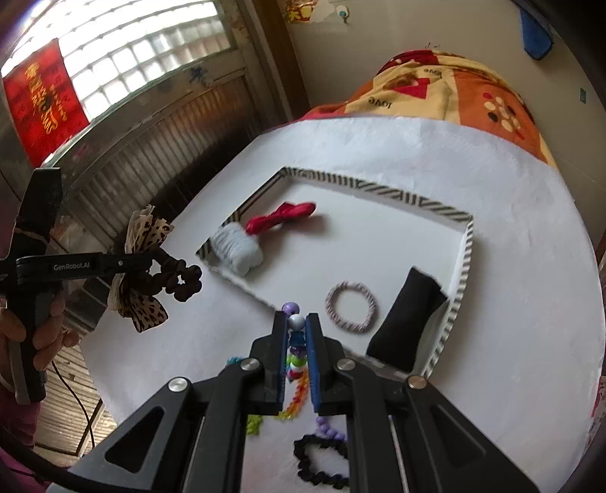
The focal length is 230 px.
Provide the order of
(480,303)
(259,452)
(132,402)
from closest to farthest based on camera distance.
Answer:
(259,452) < (480,303) < (132,402)

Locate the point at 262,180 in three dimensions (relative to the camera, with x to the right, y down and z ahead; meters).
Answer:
(-0.062, -0.163, 0.458)

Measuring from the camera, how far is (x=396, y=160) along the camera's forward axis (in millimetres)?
358

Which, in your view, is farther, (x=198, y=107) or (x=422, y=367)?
(x=198, y=107)

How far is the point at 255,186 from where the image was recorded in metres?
0.45

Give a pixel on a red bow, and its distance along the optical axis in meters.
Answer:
(280, 218), 0.334 meters

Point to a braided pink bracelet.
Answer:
[352, 307]

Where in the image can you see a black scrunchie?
(322, 467)

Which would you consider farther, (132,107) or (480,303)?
(132,107)

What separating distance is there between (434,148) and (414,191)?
4.10 inches

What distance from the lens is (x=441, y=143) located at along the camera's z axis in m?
0.32

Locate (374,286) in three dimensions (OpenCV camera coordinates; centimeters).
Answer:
(9.6, 3.1, 25.9)

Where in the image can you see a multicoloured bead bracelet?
[297,350]

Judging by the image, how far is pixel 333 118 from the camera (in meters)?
0.45

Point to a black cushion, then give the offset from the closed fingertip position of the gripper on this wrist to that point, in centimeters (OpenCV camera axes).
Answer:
[405,322], offset (10.5, 2.3, 6.5)

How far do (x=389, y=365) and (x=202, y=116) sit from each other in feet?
2.24

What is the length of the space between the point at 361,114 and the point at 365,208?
0.25 metres

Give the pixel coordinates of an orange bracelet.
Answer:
(297, 398)

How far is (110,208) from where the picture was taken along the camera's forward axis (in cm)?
40.7

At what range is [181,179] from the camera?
21.70 inches

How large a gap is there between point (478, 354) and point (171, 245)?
1.686 ft

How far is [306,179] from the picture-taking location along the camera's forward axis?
1.295 feet

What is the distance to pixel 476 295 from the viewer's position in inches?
8.34
